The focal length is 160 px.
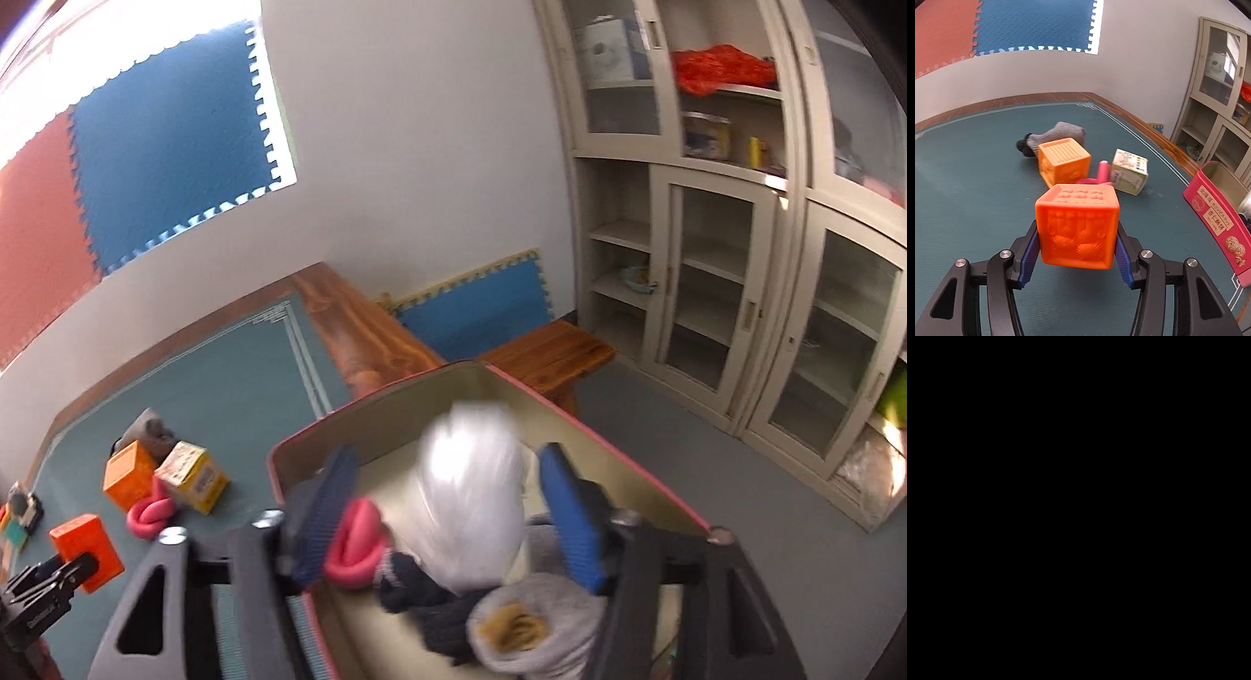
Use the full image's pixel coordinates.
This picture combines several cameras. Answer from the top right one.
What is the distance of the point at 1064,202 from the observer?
0.096 m

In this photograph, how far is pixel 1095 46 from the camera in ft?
2.103

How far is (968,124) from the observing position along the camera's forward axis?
0.372 metres

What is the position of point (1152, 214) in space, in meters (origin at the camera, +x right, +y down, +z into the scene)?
(0.102, 0.066, 0.210)

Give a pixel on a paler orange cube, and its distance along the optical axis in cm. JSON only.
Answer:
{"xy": [1063, 161], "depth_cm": 19.6}

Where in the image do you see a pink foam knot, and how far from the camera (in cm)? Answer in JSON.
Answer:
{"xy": [1104, 173], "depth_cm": 21.8}

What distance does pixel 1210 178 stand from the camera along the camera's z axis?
309 millimetres

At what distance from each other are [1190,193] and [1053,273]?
0.813ft

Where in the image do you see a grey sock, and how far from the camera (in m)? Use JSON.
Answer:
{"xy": [1058, 136], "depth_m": 0.241}

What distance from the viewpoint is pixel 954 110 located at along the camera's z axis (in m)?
0.500

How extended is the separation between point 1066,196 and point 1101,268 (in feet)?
0.193

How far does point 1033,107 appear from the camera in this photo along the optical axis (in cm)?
49.4

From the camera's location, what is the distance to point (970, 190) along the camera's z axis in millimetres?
198

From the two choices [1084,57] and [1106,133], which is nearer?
[1106,133]

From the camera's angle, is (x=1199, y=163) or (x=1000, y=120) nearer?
(x=1000, y=120)

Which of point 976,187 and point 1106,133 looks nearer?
point 976,187

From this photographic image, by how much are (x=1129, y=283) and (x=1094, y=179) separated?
166mm

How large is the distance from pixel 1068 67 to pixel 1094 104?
0.933ft

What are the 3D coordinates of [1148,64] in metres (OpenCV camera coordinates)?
(0.418, -0.668, 0.802)

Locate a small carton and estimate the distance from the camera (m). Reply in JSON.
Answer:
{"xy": [1130, 174], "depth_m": 0.216}

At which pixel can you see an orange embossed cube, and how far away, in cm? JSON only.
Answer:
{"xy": [1078, 228], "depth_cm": 9.4}

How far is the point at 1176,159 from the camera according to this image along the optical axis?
35.6 centimetres
